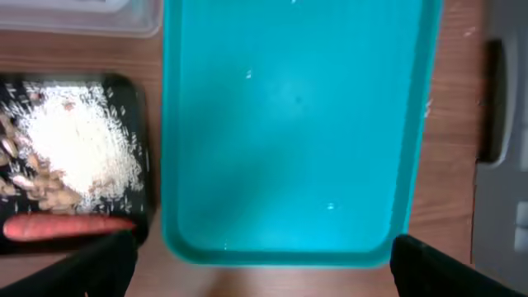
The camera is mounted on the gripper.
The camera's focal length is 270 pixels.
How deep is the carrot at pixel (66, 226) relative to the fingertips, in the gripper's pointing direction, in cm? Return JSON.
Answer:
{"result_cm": 15.5}
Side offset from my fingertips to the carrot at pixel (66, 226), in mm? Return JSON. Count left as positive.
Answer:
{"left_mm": 219}
